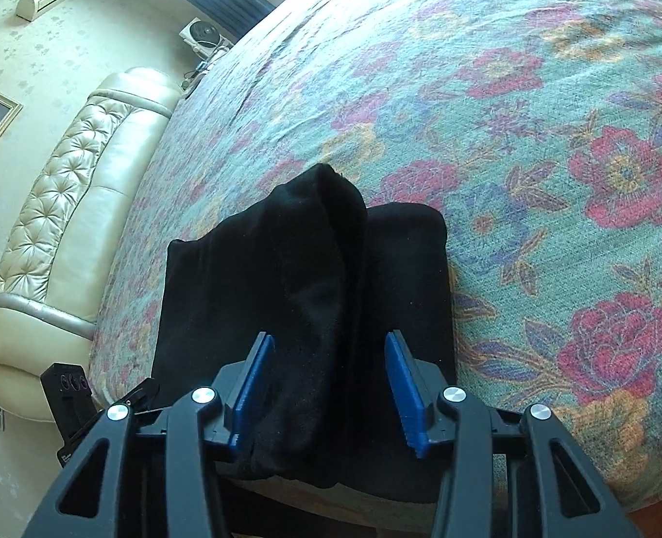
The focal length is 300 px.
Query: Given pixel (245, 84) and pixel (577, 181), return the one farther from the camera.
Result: Pixel (245, 84).
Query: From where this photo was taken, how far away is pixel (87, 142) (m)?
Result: 1.034 meters.
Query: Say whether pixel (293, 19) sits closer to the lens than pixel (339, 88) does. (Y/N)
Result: N.
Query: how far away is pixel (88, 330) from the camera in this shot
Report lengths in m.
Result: 0.847 meters.
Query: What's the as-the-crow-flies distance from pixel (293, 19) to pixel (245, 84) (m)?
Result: 0.259 meters.
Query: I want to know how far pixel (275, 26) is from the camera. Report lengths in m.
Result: 0.682 meters.
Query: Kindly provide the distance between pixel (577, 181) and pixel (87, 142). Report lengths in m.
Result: 1.752 meters.
